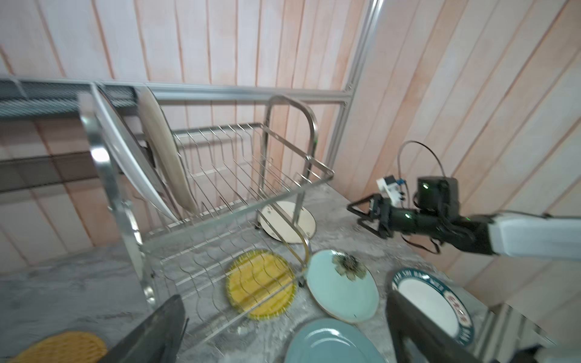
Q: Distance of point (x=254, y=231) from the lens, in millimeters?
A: ~674 millimeters
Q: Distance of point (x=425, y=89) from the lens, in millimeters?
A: ~661 millimeters
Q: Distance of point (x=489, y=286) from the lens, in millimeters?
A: ~626 millimeters
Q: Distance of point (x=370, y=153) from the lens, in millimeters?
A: ~852 millimeters
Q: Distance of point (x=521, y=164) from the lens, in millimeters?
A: ~532 millimeters
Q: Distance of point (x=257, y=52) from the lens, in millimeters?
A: ~583 millimeters
